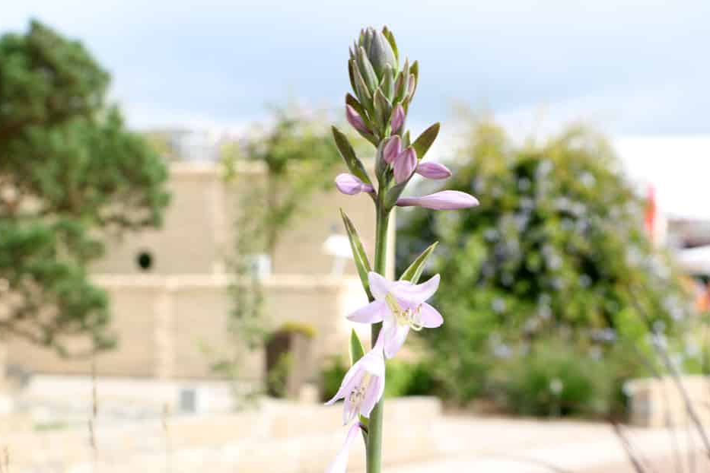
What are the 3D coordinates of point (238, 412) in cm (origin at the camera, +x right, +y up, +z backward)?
(-97, -146, -809)

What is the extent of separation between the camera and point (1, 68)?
11322 mm

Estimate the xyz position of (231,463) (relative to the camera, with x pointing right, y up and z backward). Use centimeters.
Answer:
(-72, -132, -566)

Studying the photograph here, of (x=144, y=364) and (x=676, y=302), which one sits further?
(x=144, y=364)

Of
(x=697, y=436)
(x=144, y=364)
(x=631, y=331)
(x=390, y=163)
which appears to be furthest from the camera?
(x=144, y=364)

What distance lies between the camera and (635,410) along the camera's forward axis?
30.0 feet

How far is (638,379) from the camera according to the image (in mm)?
9770

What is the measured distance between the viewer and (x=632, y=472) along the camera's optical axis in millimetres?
6586

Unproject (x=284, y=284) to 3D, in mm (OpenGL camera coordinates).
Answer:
(-1023, -688, -14095)

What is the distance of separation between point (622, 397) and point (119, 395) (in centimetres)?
615

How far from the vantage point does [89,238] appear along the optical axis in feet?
37.6

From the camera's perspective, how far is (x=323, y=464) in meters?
6.09

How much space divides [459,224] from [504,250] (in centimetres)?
61

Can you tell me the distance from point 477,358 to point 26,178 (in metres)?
5.90

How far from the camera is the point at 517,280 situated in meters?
11.6

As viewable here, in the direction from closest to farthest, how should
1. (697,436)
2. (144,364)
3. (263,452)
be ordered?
(263,452), (697,436), (144,364)

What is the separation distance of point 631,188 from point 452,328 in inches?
137

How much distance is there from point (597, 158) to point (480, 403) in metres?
3.82

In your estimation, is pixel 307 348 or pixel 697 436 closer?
pixel 697 436

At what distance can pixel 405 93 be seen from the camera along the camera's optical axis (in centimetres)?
109

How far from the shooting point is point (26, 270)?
36.0 ft

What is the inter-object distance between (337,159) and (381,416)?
1513cm
